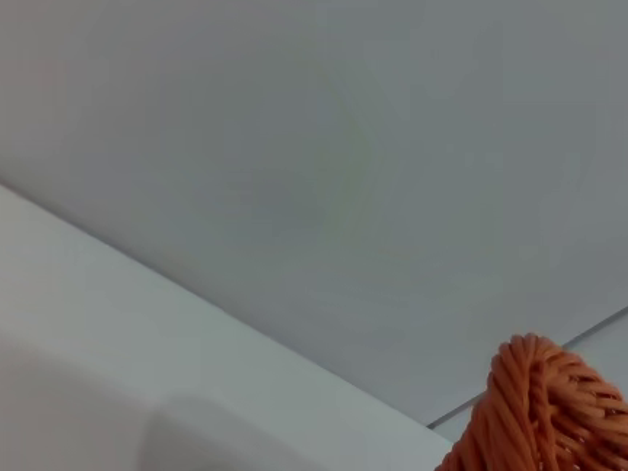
How far is the spot at (579, 243) from where the picture was taken? A rough figure will do.
38 cm

Tell me if the spot at (448, 9) is farther away than the spot at (499, 138).
no

How far away from the viewer does the spot at (422, 125) sit? A rough figure will do.
31 cm

How far away does the spot at (204, 71) sit from the point where this was shot? A rough figure will do.
28 cm

